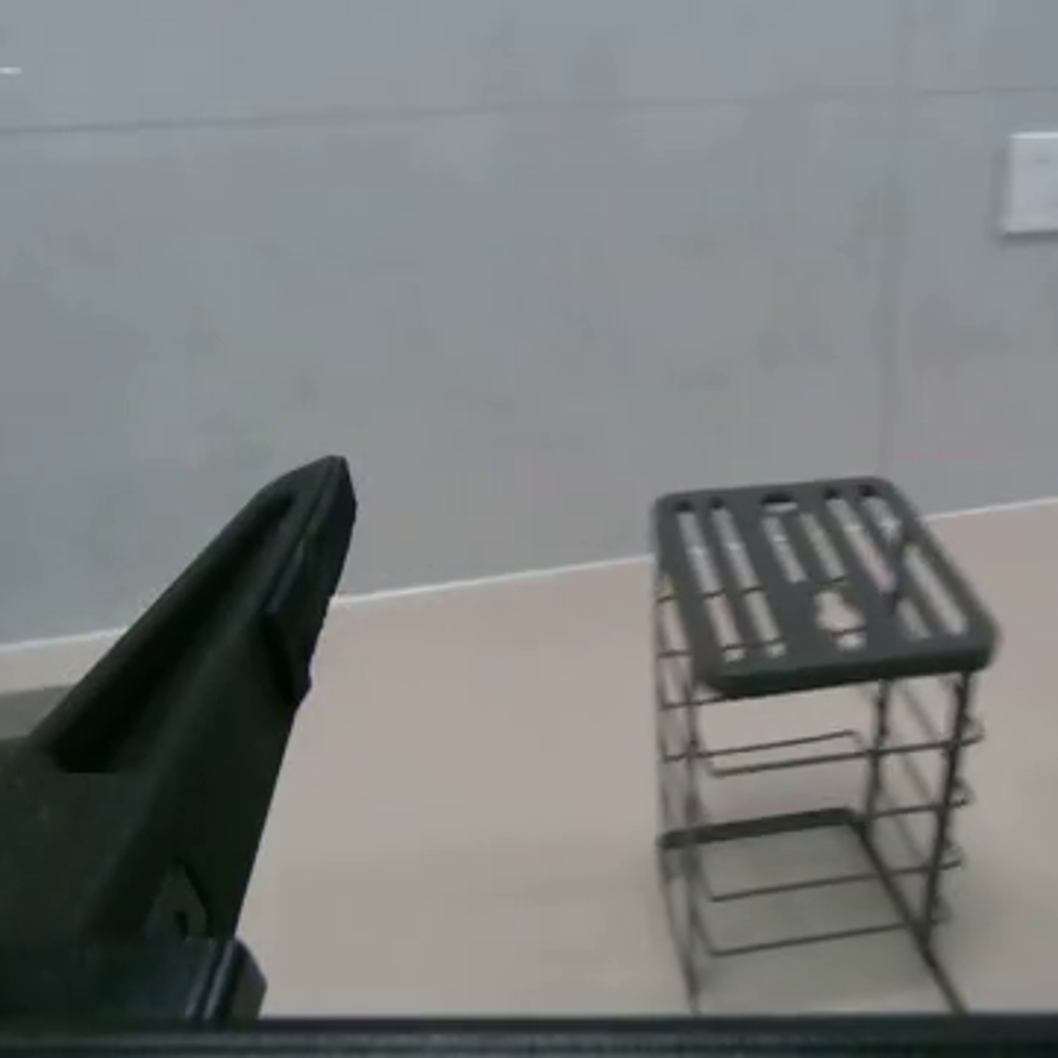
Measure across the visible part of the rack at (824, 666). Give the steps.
Physical size: about 23.2 cm
Edges: (824, 483), (824, 941)
Apparent size = 941 - 483 = 458 px
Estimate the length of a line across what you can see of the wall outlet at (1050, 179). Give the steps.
Physical size: about 8.5 cm
Edges: (1050, 133), (1050, 233)
Apparent size = 233 - 133 = 100 px
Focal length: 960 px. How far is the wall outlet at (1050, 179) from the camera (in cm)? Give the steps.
Depth = focal length * physical size / apparent size = 960 * 8.5 / 100 = 81.6 cm
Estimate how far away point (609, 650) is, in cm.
74.8
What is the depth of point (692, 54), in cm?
74.1
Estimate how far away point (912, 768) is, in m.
0.59
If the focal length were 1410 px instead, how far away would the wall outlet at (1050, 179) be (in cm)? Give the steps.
Depth = focal length * physical size / apparent size = 1410 * 8.5 / 100 = 119.8 cm
